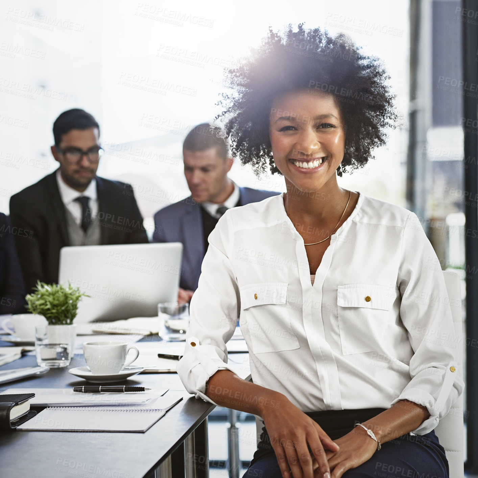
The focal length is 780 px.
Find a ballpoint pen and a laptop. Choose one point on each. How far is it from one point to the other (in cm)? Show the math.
Ballpoint pen: pixel (108, 389), depth ≈ 142.0 cm
Laptop: pixel (122, 279), depth ≈ 214.1 cm
Offset across the image ≈ 18.3 cm
Depth offset = 214.1 - 142.0 = 72.1 cm
Straight-line distance = √(offset across the image² + depth offset²) = √(18.3² + 72.1²) = 74.4 cm
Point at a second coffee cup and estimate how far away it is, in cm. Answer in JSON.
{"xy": [107, 356], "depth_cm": 150.2}
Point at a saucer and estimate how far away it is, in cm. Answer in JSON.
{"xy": [105, 377], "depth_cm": 149.2}
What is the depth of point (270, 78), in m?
1.656
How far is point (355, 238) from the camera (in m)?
1.537
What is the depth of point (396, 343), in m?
1.500
